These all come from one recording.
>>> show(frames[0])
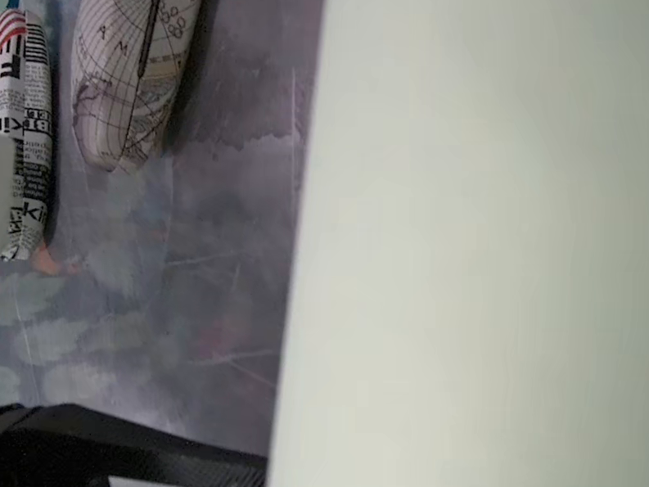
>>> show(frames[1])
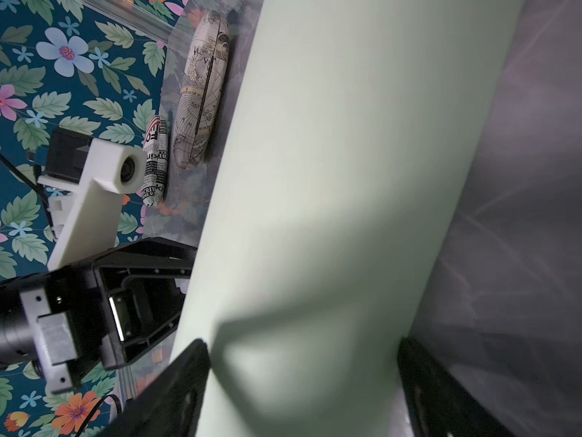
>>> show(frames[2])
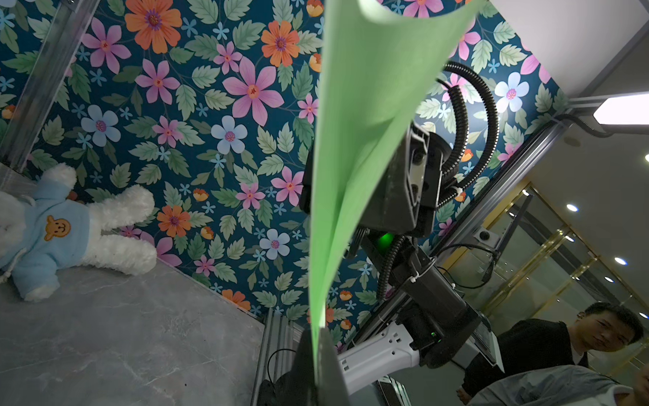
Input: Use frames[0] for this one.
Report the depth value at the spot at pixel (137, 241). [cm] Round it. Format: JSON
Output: {"answer_cm": 28}
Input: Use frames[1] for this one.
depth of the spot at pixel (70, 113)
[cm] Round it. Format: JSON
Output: {"answer_cm": 55}
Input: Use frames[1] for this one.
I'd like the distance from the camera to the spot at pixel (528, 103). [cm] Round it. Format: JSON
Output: {"answer_cm": 7}
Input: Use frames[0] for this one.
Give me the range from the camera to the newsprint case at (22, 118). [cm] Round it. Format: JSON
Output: {"answer_cm": 42}
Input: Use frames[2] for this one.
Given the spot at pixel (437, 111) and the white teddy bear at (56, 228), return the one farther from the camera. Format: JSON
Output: {"answer": "spot at pixel (437, 111)"}
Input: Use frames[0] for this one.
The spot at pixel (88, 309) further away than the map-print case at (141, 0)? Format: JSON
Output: {"answer": true}
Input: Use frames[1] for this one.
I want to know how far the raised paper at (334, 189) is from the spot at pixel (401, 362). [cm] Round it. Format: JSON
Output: {"answer_cm": 7}
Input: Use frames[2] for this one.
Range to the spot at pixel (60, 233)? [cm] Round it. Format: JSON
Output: {"answer_cm": 41}
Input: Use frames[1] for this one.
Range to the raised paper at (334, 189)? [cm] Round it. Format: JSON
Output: {"answer_cm": 8}
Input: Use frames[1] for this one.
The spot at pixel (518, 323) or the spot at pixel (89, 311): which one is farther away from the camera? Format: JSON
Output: {"answer": "spot at pixel (89, 311)"}
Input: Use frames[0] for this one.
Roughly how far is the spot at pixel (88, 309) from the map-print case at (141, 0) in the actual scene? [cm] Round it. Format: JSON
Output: {"answer_cm": 16}
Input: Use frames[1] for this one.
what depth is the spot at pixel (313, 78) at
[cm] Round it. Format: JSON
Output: {"answer_cm": 8}
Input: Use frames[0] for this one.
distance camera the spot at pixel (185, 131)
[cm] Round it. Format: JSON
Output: {"answer_cm": 25}
